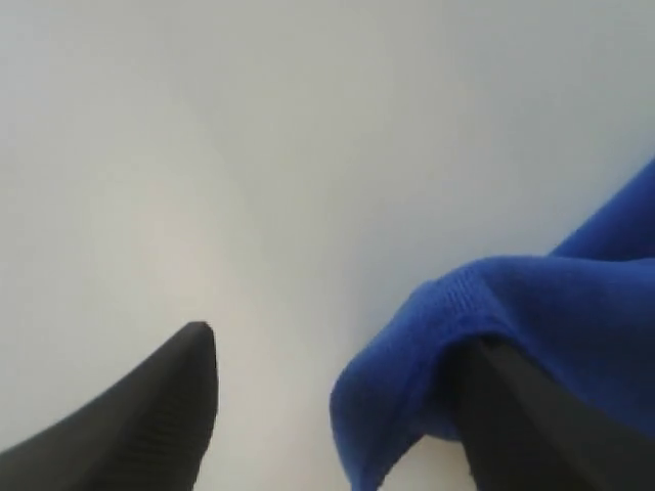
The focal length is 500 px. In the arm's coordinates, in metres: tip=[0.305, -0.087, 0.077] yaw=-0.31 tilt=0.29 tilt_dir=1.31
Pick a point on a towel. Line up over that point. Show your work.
Towel: pixel (576, 306)
Going straight down, the gripper lands at: (332, 302)
Offset right in the image ~ 0.063 m
Offset up in the image ~ 0.010 m
Image right, in the arm's axes = (cos(yaw), sin(yaw)) = (cos(-0.31), sin(-0.31)) = (0.952, -0.305)
Image up, in the arm's axes = (-sin(yaw), cos(yaw)) = (0.305, 0.952)
Move = offset right * image right + offset up * image up = 0.063 * (0.952, -0.305) + 0.010 * (0.305, 0.952) = (0.063, -0.010) m
Goal = tip + move = (0.305, -0.087) + (0.063, -0.010) = (0.368, -0.097) m
Distance to move = sqrt(0.063**2 + (-0.010)**2) = 0.064 m
Already lined up (within 0.02 m)? 0.064 >= 0.02, so no
